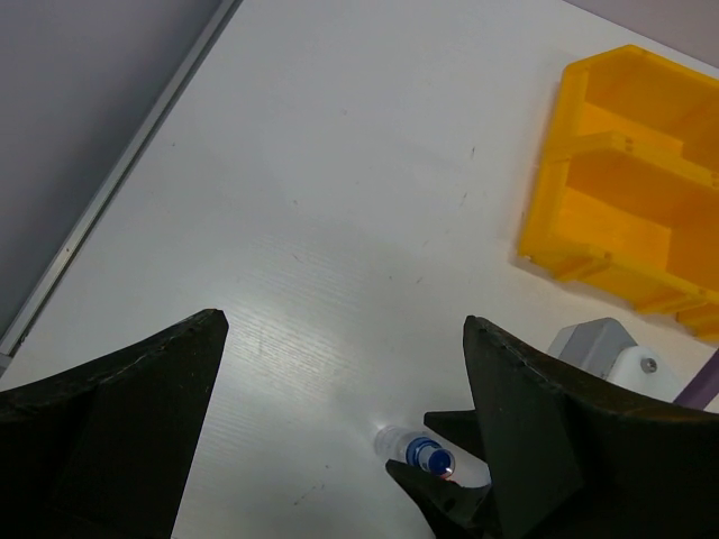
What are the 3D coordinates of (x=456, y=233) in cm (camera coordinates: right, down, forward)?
(9.6, -4.0, 43.7)

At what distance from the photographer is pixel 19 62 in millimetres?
313

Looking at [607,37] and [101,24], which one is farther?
[607,37]

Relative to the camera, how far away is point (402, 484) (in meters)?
0.276

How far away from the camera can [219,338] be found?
0.488ft

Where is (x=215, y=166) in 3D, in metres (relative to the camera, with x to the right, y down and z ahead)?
(-0.139, -0.103, 0.422)

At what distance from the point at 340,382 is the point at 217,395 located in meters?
0.104

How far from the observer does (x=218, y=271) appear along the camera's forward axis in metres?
0.396

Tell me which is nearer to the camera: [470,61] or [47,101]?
[47,101]

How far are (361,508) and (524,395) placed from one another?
31.2 cm

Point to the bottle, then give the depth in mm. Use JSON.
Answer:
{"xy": [418, 451], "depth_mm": 272}

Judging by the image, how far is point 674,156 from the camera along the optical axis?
40.3 centimetres

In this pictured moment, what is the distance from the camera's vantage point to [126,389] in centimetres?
8.9

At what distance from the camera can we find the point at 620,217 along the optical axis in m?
0.468

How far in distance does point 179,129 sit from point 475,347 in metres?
0.397

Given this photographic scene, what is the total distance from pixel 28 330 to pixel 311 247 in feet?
0.813

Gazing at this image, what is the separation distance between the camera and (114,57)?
15.52 inches

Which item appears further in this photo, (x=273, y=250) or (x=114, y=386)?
(x=273, y=250)
